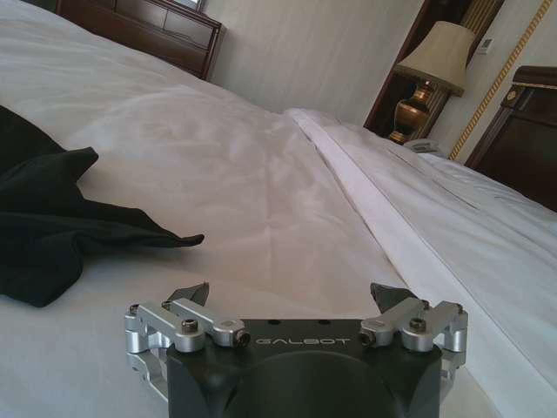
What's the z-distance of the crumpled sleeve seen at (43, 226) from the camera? ~226 mm
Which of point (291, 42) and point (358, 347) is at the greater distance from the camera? Point (291, 42)
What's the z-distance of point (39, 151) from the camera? ~338 mm
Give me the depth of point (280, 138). ~817 mm
